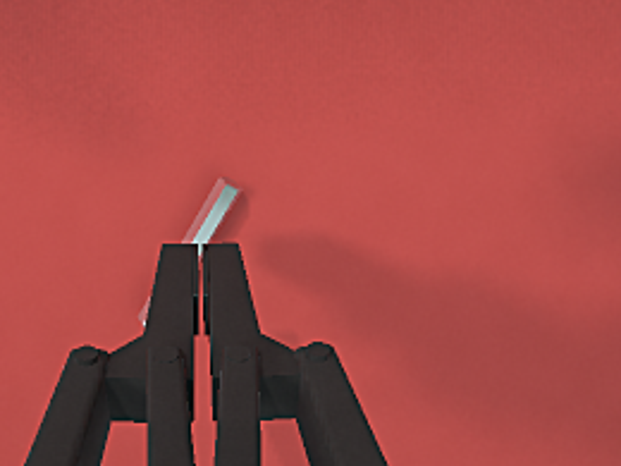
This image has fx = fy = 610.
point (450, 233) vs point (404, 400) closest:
point (450, 233)
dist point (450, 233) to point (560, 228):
4.7 centimetres
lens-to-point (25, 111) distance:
16.3 centimetres
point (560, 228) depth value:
22.1 centimetres
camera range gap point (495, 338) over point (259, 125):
6.0 centimetres
